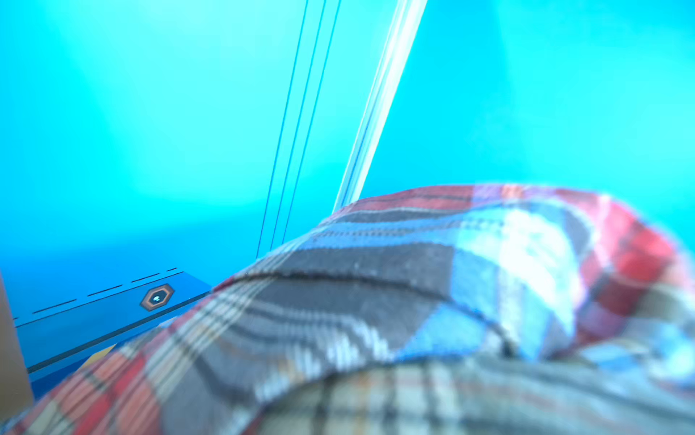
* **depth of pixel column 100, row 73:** 9.2 inches
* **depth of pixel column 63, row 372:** 12.8 inches
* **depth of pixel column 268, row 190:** 19.0 inches
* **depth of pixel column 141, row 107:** 10.6 inches
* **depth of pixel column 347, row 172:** 26.7 inches
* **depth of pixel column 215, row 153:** 14.2 inches
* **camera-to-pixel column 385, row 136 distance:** 24.9 inches
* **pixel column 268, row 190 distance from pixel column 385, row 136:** 13.1 inches
